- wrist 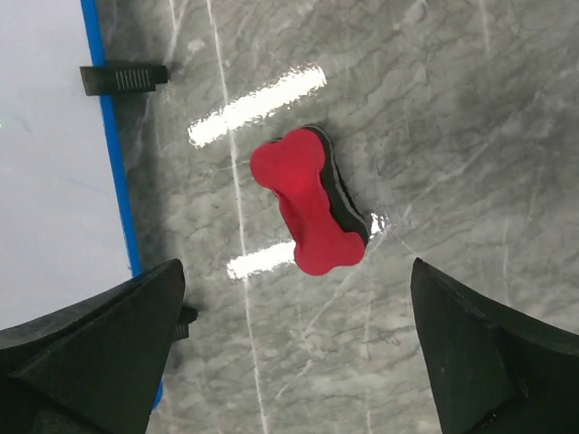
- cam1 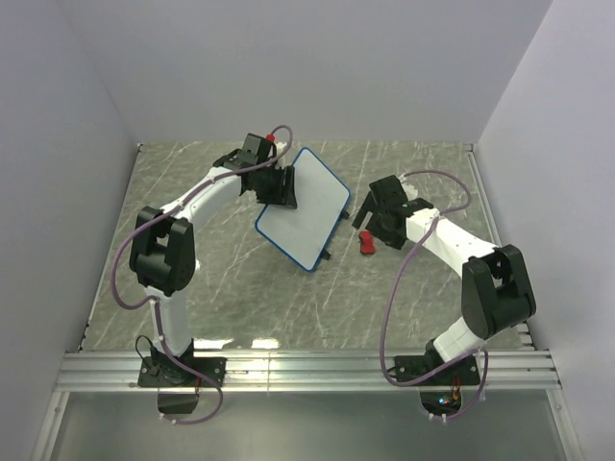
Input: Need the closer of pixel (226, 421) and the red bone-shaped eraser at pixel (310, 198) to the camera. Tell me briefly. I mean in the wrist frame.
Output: The nearer one is the red bone-shaped eraser at pixel (310, 198).
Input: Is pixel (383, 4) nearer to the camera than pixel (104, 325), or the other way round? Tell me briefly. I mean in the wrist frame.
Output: Pretty sure it's pixel (104, 325).
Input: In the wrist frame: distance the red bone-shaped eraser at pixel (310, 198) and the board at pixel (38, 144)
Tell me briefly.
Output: It comes to 13.2 cm.
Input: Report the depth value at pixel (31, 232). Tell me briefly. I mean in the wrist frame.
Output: It's about 20.9 cm away.
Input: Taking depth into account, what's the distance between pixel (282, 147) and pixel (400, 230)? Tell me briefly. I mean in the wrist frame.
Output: Estimated: 7.4 cm.
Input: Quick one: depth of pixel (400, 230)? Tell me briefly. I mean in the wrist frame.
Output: 20.4 cm or so.
